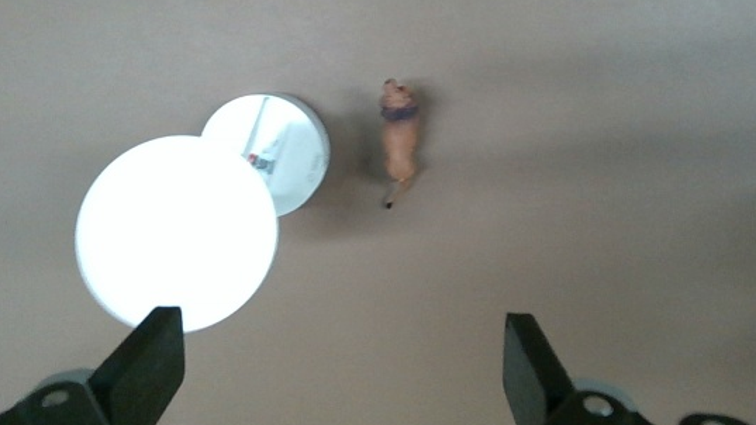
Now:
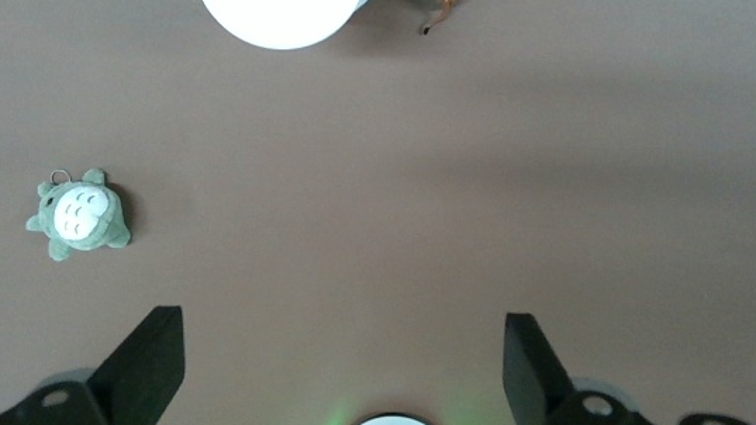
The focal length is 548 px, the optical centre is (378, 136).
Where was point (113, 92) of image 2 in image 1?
[69, 309]
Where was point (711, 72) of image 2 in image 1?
[720, 203]
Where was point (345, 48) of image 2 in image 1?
[309, 232]
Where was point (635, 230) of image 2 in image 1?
[668, 388]
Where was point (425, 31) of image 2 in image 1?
[389, 206]
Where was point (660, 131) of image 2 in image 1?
[675, 275]
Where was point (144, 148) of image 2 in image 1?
hidden
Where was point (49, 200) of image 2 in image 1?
out of view
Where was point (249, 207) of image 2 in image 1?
[229, 413]
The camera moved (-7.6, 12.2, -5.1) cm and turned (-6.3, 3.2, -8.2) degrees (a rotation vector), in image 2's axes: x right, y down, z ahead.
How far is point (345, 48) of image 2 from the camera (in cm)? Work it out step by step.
Same point in image 1: (309, 232)
Lens distortion: small
Corrected for the turn = (309, 232) rotated by (6.3, -3.2, 8.2) degrees = (270, 159)
Shift in y = 159 - 48 = 111 px
Pixels from centre = 159 - 136 = 23 px
Depth = (focal length * move down - pixels from centre * move ahead) / shift = (548 * 12.2 - 23 * (-5.1)) / 111 = (6685.6 - (-117.3)) / 111 = 6802.9 / 111 = 61.3 cm
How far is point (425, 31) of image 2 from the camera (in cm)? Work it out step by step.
Same point in image 1: (389, 206)
Lens distortion: small
Corrected for the turn = (389, 206) rotated by (6.3, -3.2, 8.2) degrees = (353, 144)
Shift in y = 144 - 31 = 113 px
Pixels from centre = 144 - 136 = 8 px
Depth = (focal length * move down - pixels from centre * move ahead) / shift = (548 * 12.2 - 8 * (-5.1)) / 113 = (6685.6 - (-40.8)) / 113 = 6726.4 / 113 = 59.5 cm
